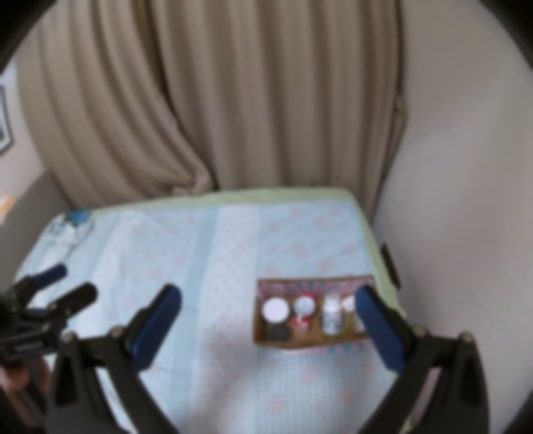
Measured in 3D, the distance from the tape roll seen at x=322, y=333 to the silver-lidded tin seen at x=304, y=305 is 9.1 cm.
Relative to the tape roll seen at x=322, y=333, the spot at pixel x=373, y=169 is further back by 34.6 cm.
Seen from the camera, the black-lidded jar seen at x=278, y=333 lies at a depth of 45.8 cm.
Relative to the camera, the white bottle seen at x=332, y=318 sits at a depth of 44.7 cm.
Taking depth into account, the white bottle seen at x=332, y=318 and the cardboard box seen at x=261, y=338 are 17.9 cm apart.
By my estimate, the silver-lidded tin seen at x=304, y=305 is 47.0 cm from the camera.
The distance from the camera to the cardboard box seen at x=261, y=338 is 45.2 cm.
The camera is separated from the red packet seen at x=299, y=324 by 47.6 cm.
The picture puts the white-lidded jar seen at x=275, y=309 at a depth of 49.4 cm.
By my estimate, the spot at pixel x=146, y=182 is 99.0 cm from the camera.
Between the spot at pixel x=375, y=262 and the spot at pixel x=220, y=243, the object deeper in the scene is the spot at pixel x=220, y=243.
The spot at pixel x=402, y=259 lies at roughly 70.1 cm from the camera.
